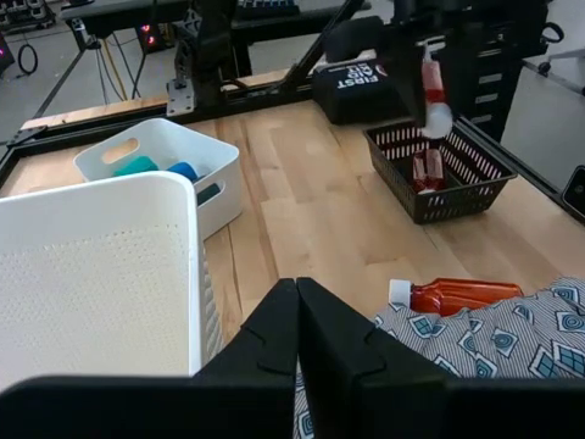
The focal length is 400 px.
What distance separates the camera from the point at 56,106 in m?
3.217

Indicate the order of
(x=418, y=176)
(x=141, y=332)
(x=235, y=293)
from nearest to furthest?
1. (x=141, y=332)
2. (x=235, y=293)
3. (x=418, y=176)

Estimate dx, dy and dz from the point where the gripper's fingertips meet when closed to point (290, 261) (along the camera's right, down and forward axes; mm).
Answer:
(-4, 25, 316)

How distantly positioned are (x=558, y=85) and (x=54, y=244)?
3355mm

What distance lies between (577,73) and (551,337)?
3.399 meters

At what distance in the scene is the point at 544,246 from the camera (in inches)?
16.29

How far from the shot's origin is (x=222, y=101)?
2.384 feet

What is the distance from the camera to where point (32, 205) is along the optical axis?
0.533 feet

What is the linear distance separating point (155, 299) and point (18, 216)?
0.254 ft

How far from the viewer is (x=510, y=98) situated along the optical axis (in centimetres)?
85.1

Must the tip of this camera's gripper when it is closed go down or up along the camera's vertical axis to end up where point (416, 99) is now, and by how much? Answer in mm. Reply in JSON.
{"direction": "up", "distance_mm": 131}

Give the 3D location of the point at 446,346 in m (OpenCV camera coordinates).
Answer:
(0.106, 0.088, 0.281)

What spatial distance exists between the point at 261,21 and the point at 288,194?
2.352ft

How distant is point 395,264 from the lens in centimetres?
41.2

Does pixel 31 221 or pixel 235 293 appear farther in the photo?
pixel 235 293

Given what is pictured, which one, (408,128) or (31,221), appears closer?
(31,221)

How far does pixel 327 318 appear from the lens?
80mm

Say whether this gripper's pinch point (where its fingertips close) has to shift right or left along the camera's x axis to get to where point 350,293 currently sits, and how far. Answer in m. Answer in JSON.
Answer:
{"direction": "right", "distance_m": 0.054}

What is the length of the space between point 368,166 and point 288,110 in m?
0.238

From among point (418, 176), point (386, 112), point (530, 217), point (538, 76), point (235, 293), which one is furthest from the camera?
point (538, 76)

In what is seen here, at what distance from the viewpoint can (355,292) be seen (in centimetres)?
38.9

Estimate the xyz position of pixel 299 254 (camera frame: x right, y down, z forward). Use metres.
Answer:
(0.006, 0.038, 0.434)

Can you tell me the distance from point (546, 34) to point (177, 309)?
2.992 feet

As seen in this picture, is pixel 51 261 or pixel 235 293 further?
pixel 235 293

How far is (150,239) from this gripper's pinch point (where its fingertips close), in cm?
10.1

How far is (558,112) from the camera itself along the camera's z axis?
8.242 ft

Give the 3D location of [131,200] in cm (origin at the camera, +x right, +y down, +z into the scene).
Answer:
(-7.2, -0.8, 17.0)
